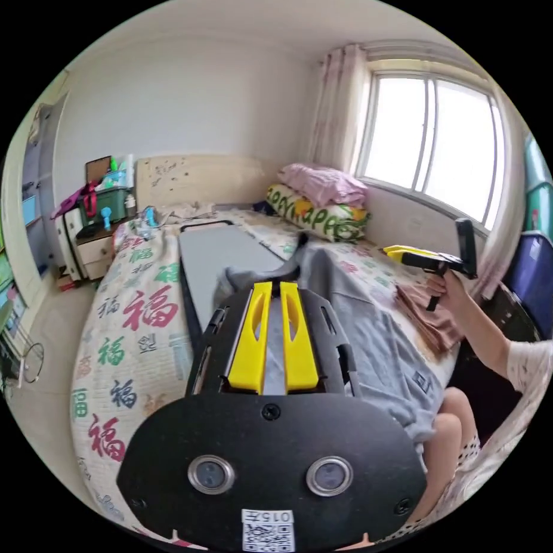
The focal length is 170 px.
**Question:** Pixel x=244, y=239 — depth (feet)? A rough figure will do. Answer in JSON.
**Answer:** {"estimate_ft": 4}

**Question:** how far is pixel x=226, y=202 from pixel x=244, y=239 in real life
(in feet) A rough figure will do. Answer in JSON.
**Answer:** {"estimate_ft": 4}

**Question:** Could you work out the distance between pixel x=332, y=161 and pixel x=363, y=280 (feet)? A rough figure will do. Answer in JSON.
**Answer:** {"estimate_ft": 6}

**Question:** Tell me whether pixel x=337, y=208 is closer to the camera than pixel x=330, y=163. Answer in JSON.
**Answer:** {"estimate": true}

**Question:** Compared with pixel x=226, y=202, is pixel x=363, y=280 closer to the camera? Answer in JSON.
**Answer:** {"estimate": true}

**Question:** Compute the depth of pixel x=332, y=161 in camera coordinates. (in feet) A rough figure will do. Answer in JSON.
**Answer:** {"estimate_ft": 6}

**Question:** Compute the depth of pixel x=313, y=159 in camera coordinates. (in feet) A rough figure will do. Answer in JSON.
**Answer:** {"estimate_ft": 7}

